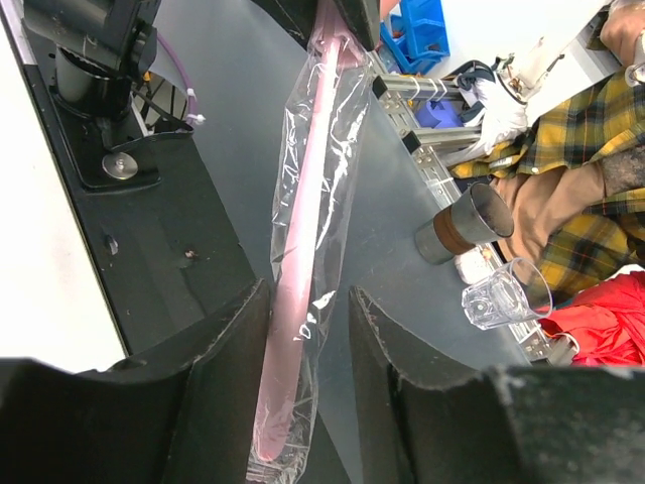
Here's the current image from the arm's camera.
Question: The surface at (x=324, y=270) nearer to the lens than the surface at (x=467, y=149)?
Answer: yes

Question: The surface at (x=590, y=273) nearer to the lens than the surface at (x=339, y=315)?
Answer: no

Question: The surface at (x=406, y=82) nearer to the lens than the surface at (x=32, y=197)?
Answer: no

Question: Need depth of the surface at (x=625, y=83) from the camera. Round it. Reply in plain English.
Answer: The camera depth at the surface at (x=625, y=83) is 82 cm.

